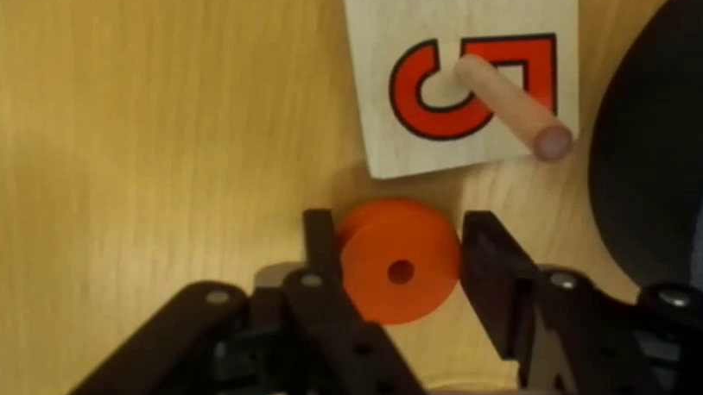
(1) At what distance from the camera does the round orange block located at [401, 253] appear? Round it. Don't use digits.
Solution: seventeen centimetres
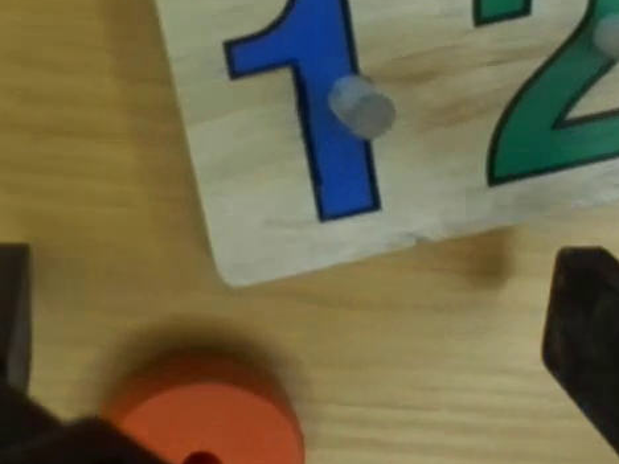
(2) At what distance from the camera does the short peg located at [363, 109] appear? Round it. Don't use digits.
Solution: fourteen centimetres
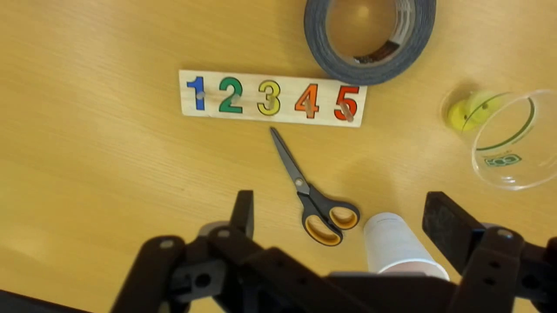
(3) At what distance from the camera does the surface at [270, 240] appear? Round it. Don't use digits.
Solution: forty-seven centimetres
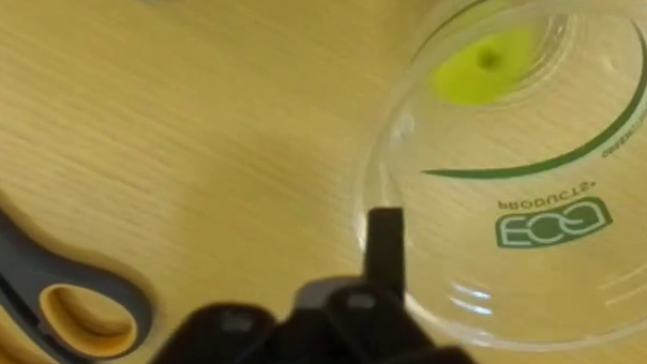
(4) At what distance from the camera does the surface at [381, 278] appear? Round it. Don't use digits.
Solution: thirteen centimetres
